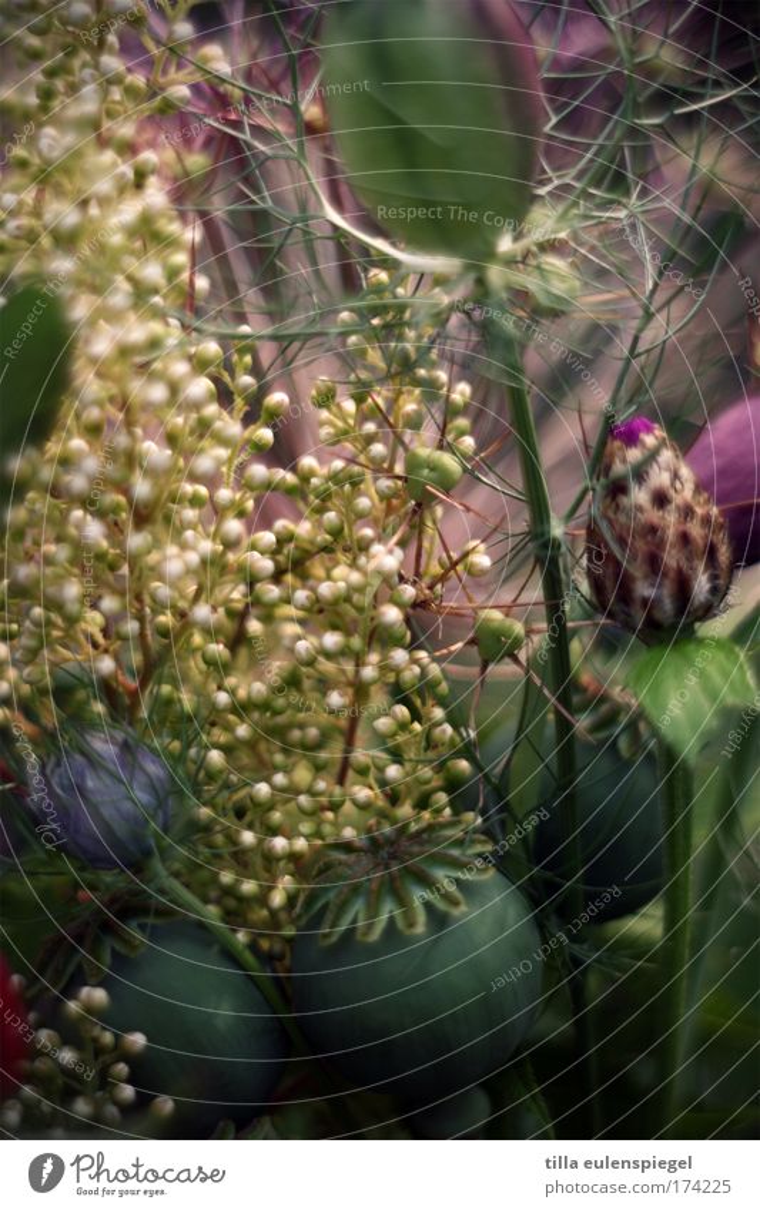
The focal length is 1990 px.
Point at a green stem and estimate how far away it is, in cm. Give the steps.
Position in the image: (559, 684)
Endpoints: (502, 331), (593, 1135)
Span in the image = sqrt((593 - 502)**2 + (1135 - 331)**2) = 809 px
Physical span ~ 10.5 cm
Depth = focal length * physical span / span in the image = 1990 * 10.5 / 809 = 25.8 cm
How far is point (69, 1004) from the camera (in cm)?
25.5
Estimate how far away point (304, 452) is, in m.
0.262
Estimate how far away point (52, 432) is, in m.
0.251
